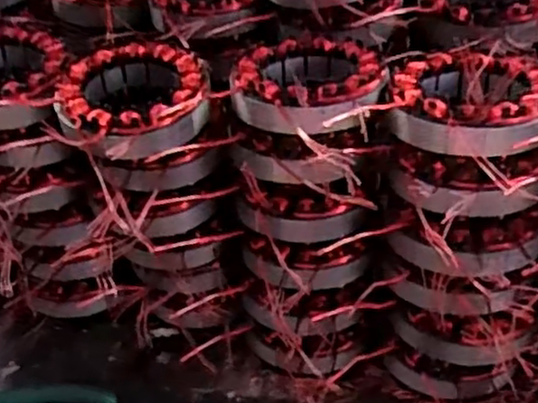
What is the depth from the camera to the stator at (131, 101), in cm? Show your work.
Edges: (54, 101), (209, 101)
Actual span across the line of sight ~ 9.1 cm
Span in the image = 209 - 54 = 155 px
Focal length ~ 700 px
Distance from the camera = focal length * actual span / span in the image = 700 * 9.1 / 155 = 41.1 cm
